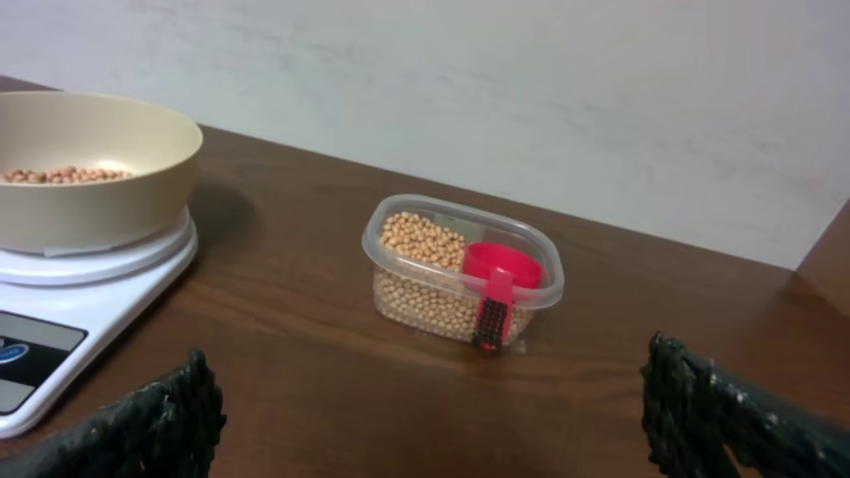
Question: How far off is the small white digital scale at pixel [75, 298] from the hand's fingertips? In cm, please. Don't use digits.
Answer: twenty-nine centimetres

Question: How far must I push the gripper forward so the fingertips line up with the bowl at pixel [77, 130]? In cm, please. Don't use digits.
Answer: twenty-eight centimetres

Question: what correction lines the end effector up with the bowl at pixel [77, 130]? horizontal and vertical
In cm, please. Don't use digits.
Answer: twenty-nine centimetres left / zero centimetres up

